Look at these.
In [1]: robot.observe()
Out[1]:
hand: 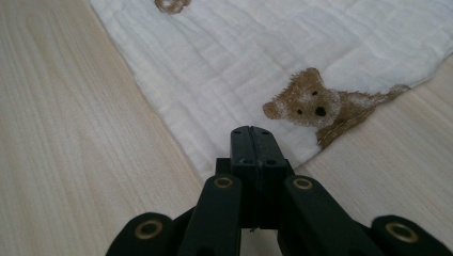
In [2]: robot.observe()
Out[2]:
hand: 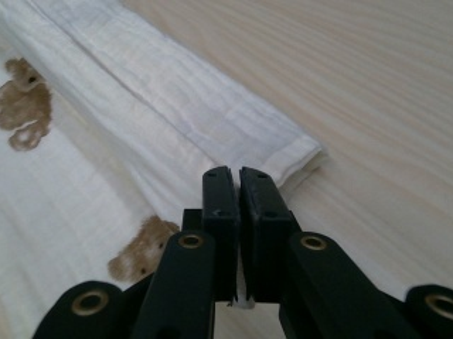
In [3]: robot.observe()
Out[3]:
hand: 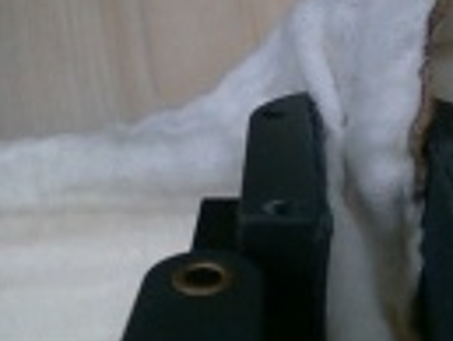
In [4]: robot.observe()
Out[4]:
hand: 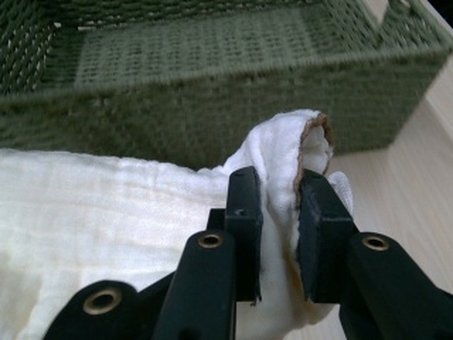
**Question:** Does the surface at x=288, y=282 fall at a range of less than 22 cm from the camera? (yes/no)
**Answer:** yes

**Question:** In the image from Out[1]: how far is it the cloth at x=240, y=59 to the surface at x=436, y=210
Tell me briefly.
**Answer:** 11.5 cm

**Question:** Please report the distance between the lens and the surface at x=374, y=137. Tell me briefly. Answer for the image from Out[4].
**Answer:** 27.4 cm.

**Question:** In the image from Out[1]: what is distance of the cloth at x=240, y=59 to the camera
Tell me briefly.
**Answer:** It's 13.2 cm away.

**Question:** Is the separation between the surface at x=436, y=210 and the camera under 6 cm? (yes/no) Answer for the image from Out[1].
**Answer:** no

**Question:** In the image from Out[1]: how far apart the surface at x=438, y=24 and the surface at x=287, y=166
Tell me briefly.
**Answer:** Approximately 13.0 cm.

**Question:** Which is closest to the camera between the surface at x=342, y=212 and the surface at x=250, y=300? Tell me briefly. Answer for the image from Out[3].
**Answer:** That's the surface at x=250, y=300.

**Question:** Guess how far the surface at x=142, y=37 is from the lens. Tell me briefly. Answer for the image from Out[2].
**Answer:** I'd estimate 20.1 cm.

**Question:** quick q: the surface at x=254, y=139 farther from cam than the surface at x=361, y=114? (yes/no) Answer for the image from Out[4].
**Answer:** no

